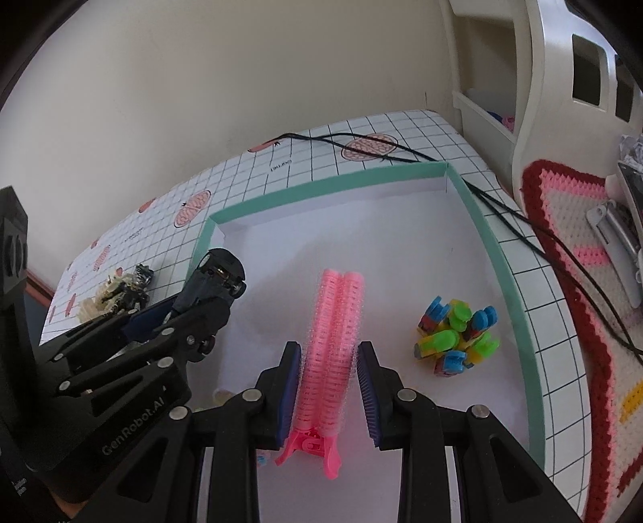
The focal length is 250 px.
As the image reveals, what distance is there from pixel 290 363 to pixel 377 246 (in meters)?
0.11

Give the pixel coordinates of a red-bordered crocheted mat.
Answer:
[569, 208]

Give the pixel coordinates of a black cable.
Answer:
[522, 219]

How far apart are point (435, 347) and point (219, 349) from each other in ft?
0.51

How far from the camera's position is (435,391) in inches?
4.76

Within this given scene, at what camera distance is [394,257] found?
17.2 centimetres

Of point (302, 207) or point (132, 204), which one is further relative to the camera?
point (132, 204)

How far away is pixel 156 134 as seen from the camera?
35.5 cm

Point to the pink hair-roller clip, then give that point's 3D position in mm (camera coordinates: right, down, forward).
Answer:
[331, 342], at (3, 27, 114)

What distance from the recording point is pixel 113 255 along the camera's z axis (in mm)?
355

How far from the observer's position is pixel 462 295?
14.3 centimetres

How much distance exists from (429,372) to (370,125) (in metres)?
0.31

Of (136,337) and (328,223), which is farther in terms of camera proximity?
(328,223)

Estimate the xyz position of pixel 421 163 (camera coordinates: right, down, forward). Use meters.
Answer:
(0.079, -0.099, 0.176)

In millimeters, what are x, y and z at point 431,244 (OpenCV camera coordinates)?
(77, -29, 168)

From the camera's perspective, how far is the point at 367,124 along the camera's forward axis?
0.951ft

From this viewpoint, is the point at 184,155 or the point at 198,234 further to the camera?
the point at 184,155

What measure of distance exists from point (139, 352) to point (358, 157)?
27.0 centimetres

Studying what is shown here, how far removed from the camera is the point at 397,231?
0.18m

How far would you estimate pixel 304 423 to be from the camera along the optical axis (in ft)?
0.34
